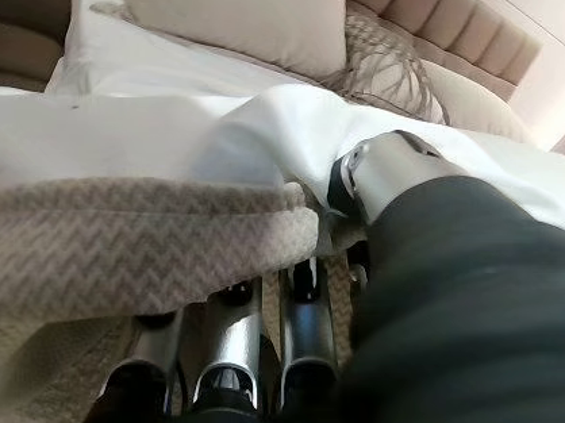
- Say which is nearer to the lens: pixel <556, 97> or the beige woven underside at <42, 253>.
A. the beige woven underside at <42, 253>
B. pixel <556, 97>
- A.
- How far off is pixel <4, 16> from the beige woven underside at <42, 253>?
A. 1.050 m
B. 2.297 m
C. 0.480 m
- A.
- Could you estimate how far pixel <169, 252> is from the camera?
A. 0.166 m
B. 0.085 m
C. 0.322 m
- B.
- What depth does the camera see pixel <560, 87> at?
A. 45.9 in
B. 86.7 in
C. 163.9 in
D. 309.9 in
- B.
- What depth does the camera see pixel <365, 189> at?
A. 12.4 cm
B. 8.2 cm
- B.
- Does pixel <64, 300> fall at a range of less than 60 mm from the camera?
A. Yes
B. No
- B.
